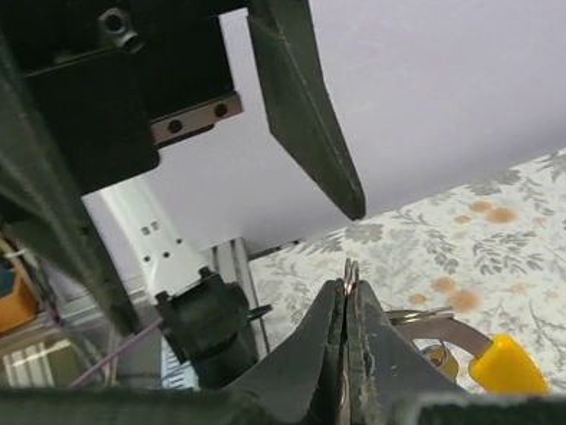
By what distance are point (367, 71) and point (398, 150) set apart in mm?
141

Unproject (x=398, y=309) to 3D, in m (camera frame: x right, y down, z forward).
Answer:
(0.139, 0.116, 0.661)

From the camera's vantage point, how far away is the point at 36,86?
0.643 feet

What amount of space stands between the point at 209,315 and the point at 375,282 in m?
0.254

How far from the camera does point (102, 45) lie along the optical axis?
7.99 inches

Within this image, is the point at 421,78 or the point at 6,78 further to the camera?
the point at 421,78

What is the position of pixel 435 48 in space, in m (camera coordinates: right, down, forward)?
(0.230, -0.247, 0.825)

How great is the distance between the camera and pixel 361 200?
18.2cm

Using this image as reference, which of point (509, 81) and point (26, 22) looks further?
point (509, 81)

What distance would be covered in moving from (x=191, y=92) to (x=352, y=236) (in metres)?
0.621

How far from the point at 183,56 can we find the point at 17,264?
73.1cm

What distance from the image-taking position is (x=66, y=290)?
2.955 feet

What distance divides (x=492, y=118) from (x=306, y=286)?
416 millimetres

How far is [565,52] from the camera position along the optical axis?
33.88 inches

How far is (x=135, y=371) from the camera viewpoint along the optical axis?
0.727m

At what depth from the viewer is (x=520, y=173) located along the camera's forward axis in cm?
84.0

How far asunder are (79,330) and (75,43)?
715 mm

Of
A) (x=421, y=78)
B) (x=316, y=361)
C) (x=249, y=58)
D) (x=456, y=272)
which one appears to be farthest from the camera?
(x=421, y=78)

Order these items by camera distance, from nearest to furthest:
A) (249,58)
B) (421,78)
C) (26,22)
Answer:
(26,22) < (249,58) < (421,78)

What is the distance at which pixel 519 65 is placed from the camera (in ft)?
2.815

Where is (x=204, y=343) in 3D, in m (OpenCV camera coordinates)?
(-0.075, 0.130, 0.565)

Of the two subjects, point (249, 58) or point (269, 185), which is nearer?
point (249, 58)

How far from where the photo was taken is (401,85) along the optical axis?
843 mm
